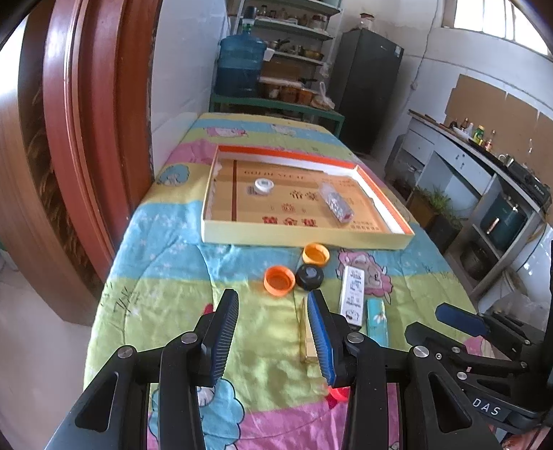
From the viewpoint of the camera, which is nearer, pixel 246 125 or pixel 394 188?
pixel 246 125

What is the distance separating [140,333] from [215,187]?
235mm

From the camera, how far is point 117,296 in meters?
0.164

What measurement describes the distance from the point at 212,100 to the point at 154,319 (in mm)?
1215

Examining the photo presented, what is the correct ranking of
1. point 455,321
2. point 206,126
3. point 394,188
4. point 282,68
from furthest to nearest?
point 394,188
point 282,68
point 206,126
point 455,321

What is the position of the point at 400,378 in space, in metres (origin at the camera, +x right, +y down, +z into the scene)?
(0.047, 0.056, 0.058)

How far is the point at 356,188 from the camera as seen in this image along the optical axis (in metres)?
0.423

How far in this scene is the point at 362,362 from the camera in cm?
6.0

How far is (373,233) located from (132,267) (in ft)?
0.947

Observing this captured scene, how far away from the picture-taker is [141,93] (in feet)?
0.722

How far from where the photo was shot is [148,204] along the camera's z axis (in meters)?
0.274

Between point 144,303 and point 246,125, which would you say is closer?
point 144,303

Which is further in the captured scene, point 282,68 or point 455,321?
point 282,68

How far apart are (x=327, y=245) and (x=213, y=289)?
0.147 meters

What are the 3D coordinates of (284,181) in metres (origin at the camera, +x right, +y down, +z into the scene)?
(0.014, -0.076, 0.385)

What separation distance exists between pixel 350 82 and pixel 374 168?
951 millimetres

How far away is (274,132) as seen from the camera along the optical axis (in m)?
0.627

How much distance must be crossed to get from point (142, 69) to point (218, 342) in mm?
319

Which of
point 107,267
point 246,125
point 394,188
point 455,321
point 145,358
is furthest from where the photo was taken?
point 394,188

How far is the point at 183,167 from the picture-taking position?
0.366 metres

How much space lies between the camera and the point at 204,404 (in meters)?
0.117

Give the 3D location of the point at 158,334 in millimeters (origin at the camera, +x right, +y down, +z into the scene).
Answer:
(-99, 90, 150)

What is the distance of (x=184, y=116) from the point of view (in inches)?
19.44
